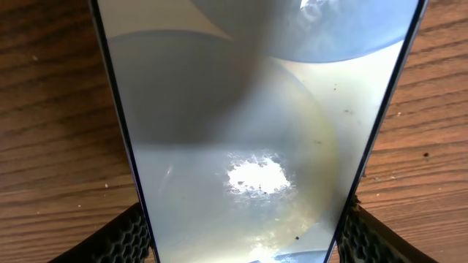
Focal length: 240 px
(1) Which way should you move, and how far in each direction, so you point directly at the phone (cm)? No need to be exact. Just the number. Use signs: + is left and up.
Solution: [-1, +6]
